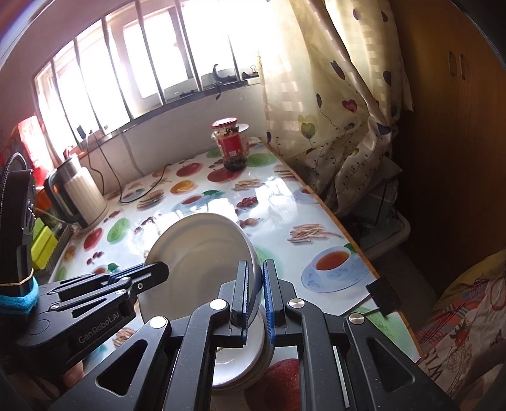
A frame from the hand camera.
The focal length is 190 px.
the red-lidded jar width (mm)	59
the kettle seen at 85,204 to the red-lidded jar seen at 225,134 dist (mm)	486
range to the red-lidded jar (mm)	445
